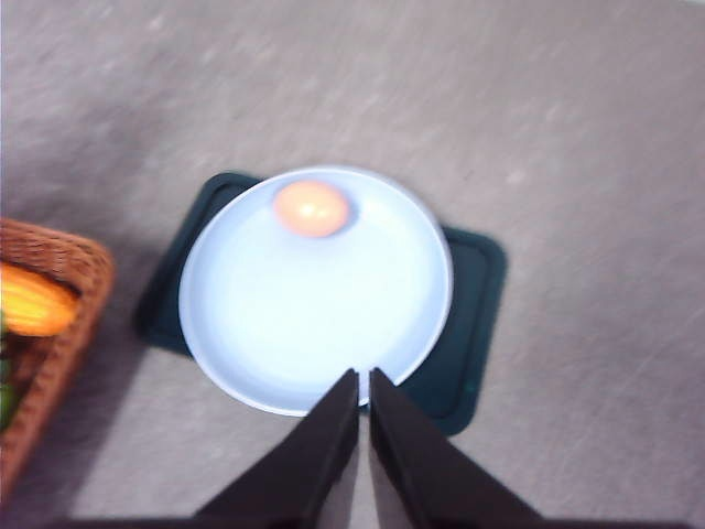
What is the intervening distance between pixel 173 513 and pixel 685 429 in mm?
353

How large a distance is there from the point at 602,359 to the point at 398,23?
0.39 m

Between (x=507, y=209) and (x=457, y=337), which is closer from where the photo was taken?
(x=457, y=337)

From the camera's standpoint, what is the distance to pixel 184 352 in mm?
375

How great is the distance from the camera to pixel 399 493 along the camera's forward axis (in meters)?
0.08

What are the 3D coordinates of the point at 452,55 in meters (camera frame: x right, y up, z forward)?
(0.092, 0.212, 0.511)

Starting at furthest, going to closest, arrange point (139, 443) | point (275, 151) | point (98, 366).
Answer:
point (275, 151) → point (98, 366) → point (139, 443)

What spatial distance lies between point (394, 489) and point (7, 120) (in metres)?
0.57

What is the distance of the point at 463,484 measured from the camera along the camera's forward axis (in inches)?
2.88

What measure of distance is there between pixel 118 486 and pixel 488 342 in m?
0.28

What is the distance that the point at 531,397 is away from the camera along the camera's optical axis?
0.36m

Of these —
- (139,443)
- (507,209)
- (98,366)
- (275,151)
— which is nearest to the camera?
(139,443)

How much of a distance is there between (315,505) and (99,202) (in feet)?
1.46

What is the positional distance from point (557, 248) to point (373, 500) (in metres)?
0.24

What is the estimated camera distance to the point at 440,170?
1.475ft

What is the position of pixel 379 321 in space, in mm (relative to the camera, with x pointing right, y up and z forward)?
(13, -44, 377)

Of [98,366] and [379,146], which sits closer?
[98,366]

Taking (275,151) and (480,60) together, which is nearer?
(275,151)

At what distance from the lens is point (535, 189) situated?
1.435 ft

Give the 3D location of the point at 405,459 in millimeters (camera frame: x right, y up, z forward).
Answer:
(7, -31, 80)

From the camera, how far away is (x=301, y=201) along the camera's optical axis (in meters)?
0.38

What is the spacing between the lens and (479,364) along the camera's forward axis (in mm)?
363

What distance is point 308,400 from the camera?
0.34 metres
